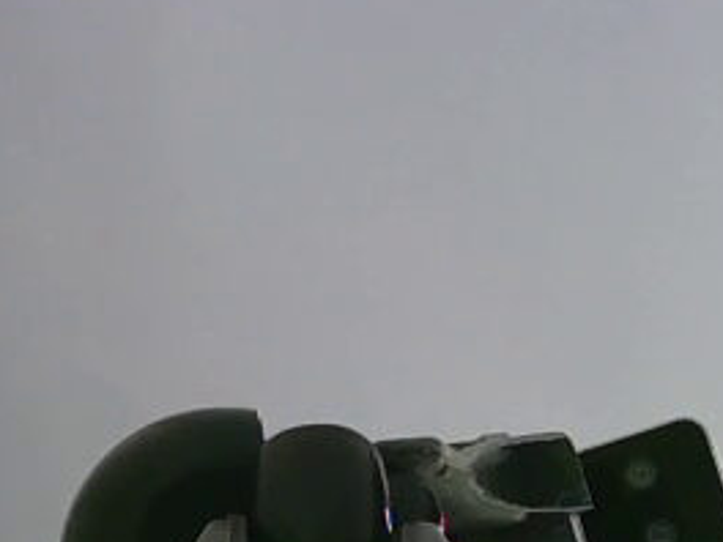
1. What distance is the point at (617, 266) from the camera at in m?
0.860m
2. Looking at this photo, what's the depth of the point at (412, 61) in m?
0.796m
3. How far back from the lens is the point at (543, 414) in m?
0.866m
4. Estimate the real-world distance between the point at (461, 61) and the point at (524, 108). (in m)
0.060m
